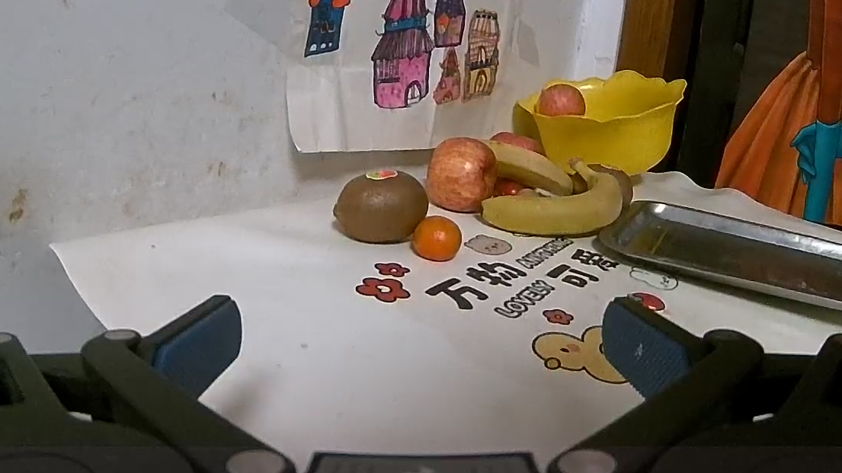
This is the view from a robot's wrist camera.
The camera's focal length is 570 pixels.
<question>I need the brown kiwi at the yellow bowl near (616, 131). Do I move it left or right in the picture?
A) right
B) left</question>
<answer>A</answer>
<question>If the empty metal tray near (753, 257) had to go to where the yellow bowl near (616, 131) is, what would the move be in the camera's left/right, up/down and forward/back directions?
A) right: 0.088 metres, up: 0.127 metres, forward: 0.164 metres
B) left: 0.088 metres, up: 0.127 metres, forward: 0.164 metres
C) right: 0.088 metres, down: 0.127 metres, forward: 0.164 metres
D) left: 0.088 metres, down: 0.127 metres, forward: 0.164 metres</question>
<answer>B</answer>
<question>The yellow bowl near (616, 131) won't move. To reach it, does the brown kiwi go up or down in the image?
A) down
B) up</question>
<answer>B</answer>
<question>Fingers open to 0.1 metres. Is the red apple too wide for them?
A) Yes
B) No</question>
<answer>B</answer>
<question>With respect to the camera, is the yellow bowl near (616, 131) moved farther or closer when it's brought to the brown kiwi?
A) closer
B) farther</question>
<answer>A</answer>
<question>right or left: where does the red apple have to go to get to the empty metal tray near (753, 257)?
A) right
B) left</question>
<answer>A</answer>
